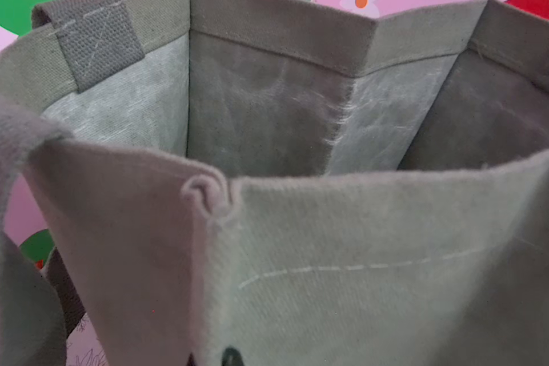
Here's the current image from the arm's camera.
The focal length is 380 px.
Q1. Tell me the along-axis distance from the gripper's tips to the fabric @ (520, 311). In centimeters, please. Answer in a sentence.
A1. Looking down the gripper's axis, the fingertips are behind the fabric @ (520, 311) by 1.8 centimetres.

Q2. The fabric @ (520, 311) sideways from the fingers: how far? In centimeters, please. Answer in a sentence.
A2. The TCP must translate sideways to align with the fabric @ (520, 311), by 8.9 centimetres to the right.

